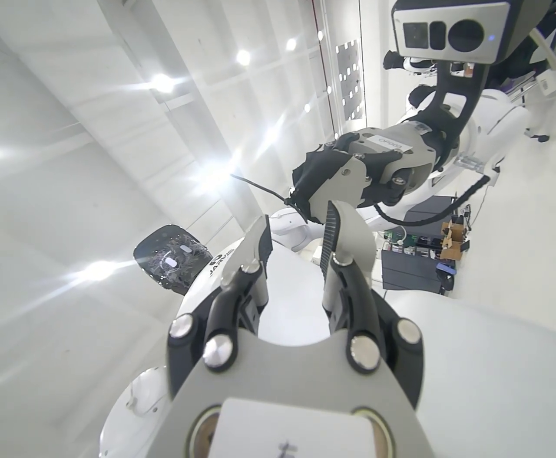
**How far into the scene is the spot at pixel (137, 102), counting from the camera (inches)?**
119 inches

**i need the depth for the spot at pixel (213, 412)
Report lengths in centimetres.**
5 centimetres

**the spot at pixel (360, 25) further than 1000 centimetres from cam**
No

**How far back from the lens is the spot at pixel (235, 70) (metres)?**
4.25 metres

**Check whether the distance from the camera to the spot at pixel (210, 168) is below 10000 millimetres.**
Yes

